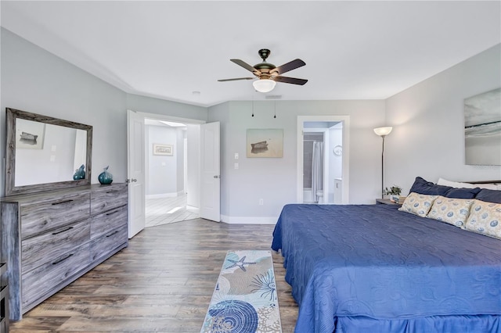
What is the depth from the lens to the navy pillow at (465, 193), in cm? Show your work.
Opposite edges: (446, 193), (478, 193)
Actual size across the line of sight ≈ 33.1 cm
Size in pixels = 478 − 446 = 32 px
Focal length ≈ 220 px
Distance = focal length × actual size / size in pixels = 220 × 33.1 / 32 = 227.6 cm
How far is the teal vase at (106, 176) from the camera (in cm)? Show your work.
Opposite edges: (106, 166), (106, 185)
Actual size across the line of sight ≈ 27.3 cm
Size in pixels = 185 − 166 = 19 px
Distance = focal length × actual size / size in pixels = 220 × 27.3 / 19 = 316.1 cm
